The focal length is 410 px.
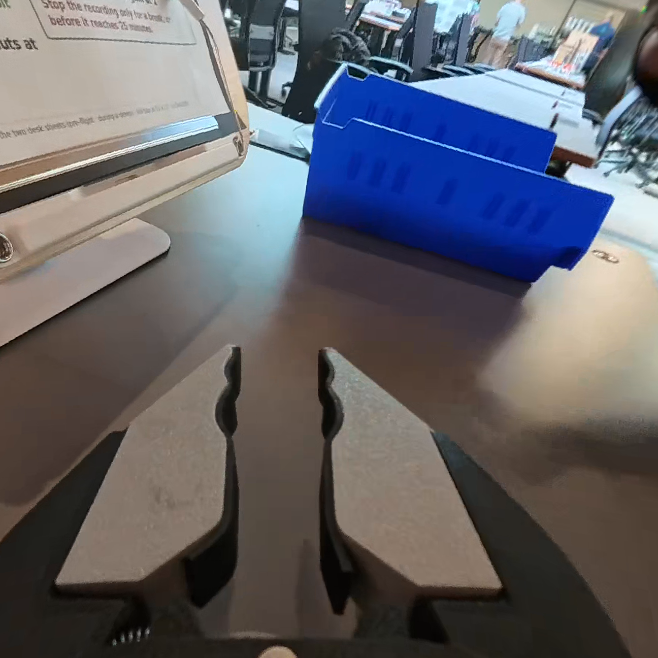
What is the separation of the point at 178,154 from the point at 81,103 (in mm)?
57

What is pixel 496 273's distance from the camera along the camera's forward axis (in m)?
0.48

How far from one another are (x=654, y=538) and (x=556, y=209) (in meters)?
0.29

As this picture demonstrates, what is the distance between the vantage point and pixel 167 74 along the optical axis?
25.5 centimetres

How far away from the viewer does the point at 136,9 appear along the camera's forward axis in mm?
237

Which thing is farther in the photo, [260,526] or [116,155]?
[116,155]

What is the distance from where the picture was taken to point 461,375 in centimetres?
31.4

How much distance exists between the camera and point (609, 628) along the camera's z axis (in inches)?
2.26

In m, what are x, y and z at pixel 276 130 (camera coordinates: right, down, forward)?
(-0.091, -0.309, 0.707)

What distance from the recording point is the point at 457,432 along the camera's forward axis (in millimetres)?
263

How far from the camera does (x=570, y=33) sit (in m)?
5.86

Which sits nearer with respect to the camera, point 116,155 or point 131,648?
point 131,648

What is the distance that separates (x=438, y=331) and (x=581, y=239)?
0.19 metres

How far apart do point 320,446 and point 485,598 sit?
16.6 cm

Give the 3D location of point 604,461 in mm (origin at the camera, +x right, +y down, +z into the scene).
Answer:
(178, 90, 282)

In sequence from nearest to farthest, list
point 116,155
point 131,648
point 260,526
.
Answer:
point 131,648
point 260,526
point 116,155

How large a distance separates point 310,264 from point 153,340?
17.7 centimetres

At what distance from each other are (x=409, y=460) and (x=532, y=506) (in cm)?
18.9

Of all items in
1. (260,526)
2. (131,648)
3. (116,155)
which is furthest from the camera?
(116,155)

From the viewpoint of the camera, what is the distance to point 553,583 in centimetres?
6.3

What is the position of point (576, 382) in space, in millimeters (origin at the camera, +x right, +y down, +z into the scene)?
(194, 47, 350)

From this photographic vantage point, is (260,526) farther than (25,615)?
Yes

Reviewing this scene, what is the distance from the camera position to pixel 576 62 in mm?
5621
